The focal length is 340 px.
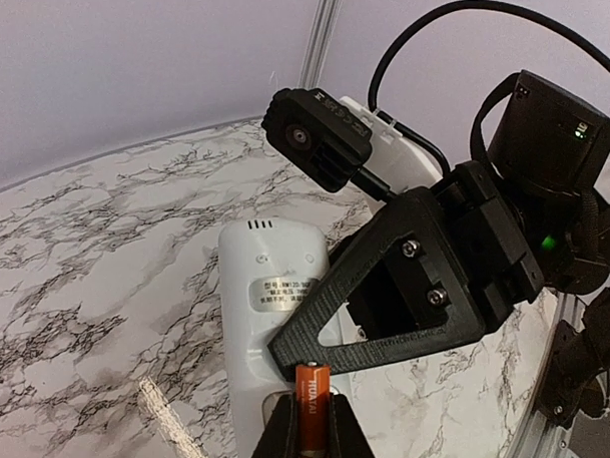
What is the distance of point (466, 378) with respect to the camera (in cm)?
33.9

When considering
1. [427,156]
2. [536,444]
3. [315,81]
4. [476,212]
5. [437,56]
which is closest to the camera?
[476,212]

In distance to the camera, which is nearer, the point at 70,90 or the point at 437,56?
the point at 70,90

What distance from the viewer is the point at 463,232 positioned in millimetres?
123

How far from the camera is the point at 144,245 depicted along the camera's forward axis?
385 mm

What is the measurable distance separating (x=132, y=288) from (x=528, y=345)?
0.52 metres

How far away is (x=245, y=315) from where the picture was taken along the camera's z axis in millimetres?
112

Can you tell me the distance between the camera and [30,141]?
411mm

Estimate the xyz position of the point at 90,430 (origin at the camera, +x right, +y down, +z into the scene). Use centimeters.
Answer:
(-18.5, 17.2, 21.4)

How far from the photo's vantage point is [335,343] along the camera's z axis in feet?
0.38

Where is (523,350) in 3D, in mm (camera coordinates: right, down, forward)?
(305, 169, 384)

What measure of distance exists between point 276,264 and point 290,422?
0.06m

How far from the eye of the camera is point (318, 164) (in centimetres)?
16.5

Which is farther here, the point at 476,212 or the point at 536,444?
the point at 536,444

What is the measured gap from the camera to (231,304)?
0.381 feet

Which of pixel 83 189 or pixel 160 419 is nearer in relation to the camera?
pixel 160 419

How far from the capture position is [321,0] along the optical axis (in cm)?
65.6

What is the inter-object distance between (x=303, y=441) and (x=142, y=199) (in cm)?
44.0

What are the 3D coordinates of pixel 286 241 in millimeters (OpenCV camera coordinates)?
(-7, 5, 127)

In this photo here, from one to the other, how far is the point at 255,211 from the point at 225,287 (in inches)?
14.33

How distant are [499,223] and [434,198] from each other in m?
0.03

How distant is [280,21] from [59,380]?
72.3cm

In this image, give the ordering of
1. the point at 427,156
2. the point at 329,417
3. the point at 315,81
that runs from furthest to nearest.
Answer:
1. the point at 315,81
2. the point at 427,156
3. the point at 329,417
